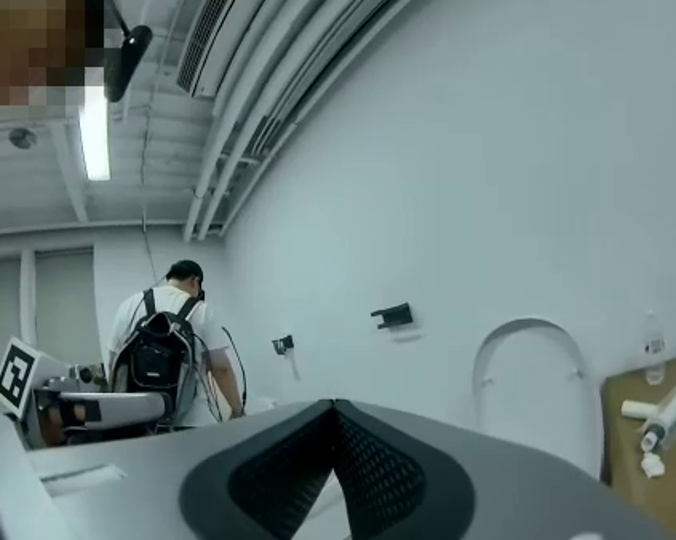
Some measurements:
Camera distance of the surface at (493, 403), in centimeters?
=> 59.7
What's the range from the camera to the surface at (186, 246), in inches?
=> 105.4
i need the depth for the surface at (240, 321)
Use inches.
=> 106.0
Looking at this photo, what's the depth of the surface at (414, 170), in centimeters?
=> 102.4
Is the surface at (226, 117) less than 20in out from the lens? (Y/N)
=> N
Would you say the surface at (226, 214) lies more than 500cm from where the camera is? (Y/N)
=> N
